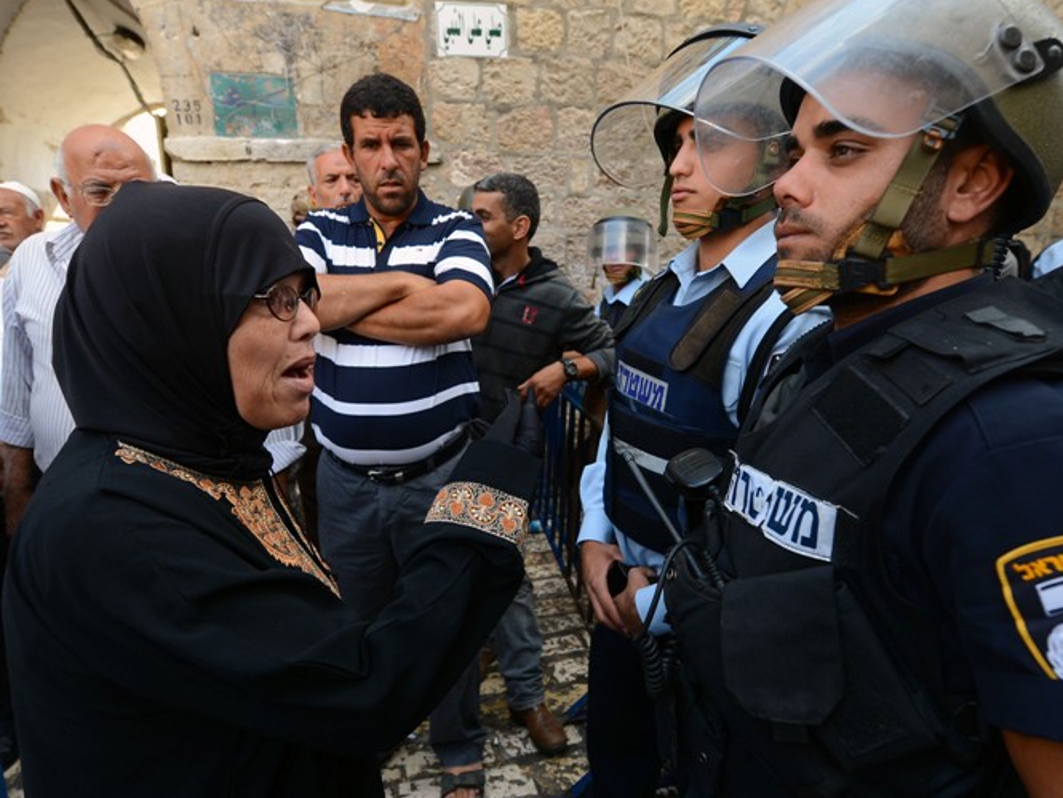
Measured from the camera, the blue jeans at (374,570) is 186.1cm away.
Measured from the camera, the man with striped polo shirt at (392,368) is 170.8cm away.
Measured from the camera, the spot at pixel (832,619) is 85.5cm away.
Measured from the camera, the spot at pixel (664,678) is 117.4cm away.
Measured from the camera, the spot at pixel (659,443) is 138.9cm away.
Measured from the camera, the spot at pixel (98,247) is 91.6cm away.
